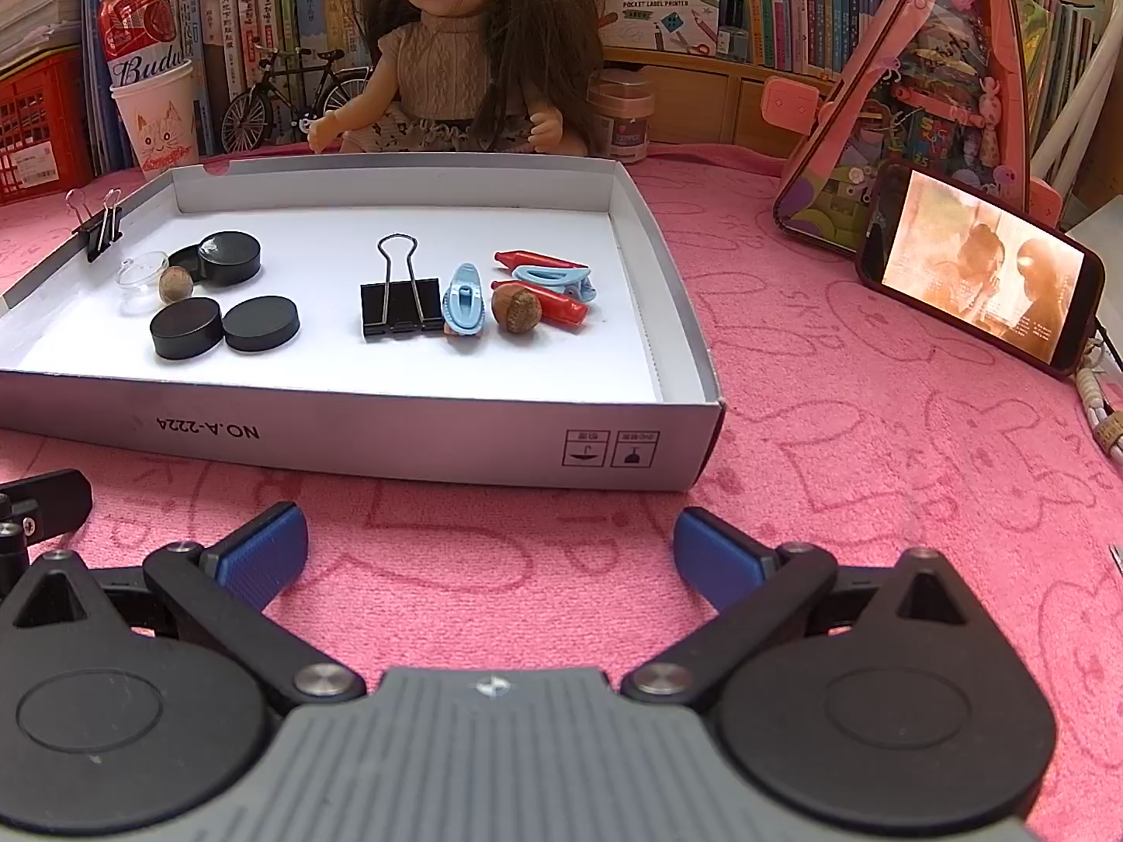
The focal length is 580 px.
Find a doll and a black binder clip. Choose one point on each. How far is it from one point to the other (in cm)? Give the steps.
Doll: at (478, 7), depth: about 34.7 cm
Black binder clip: at (409, 308), depth: about 23.8 cm
Gap in the image plane: about 23.1 cm
Depth gap = 34.7 - 23.8 = 10.9 cm
Distance = sqrt(gap in the image plane^2 + depth gap^2) = sqrt(23.1^2 + 10.9^2) = 25.5 cm
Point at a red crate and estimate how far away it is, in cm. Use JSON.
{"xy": [34, 116], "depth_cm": 41.3}
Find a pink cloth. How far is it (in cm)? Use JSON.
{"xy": [875, 431], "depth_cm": 19.4}
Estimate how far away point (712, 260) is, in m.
0.303
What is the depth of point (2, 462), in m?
0.167
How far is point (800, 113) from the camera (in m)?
0.322
